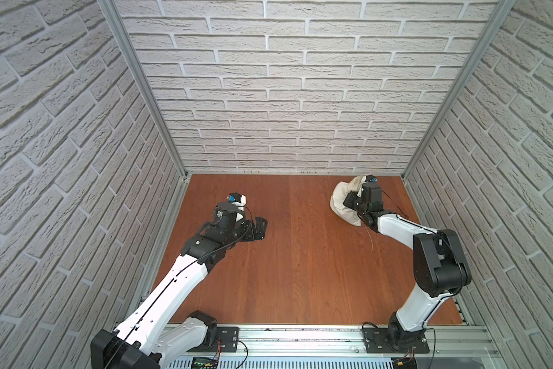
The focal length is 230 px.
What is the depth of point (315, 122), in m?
1.036
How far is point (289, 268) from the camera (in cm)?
91.4
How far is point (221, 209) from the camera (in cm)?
57.8
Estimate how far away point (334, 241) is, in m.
0.989
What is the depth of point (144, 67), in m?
0.864
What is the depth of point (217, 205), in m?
0.590
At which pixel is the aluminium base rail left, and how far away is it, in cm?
(159, 241), 103.7 cm
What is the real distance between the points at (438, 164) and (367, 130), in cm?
33.9
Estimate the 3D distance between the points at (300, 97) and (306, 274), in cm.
70.2
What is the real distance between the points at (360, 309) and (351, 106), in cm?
78.8
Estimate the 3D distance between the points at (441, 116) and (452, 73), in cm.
16.4
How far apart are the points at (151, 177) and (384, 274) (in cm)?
101.9
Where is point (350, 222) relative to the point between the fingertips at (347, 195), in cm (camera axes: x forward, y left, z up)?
3.2, -2.3, -11.8
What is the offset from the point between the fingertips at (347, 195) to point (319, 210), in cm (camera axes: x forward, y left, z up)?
10.0, 10.2, -6.7
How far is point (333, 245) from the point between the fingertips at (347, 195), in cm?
21.5
